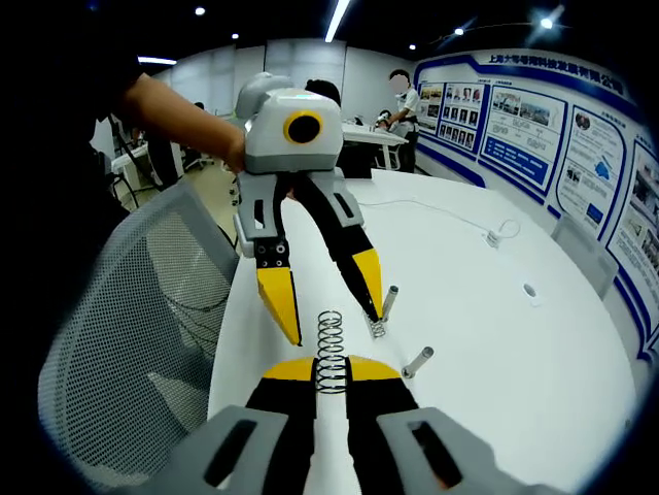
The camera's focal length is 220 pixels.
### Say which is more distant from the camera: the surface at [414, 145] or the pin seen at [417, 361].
surface at [414, 145]

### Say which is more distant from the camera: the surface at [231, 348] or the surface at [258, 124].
surface at [231, 348]

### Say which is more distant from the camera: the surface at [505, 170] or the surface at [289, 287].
surface at [505, 170]

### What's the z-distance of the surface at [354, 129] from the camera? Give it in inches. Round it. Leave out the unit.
88

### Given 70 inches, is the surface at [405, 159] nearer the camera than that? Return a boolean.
false

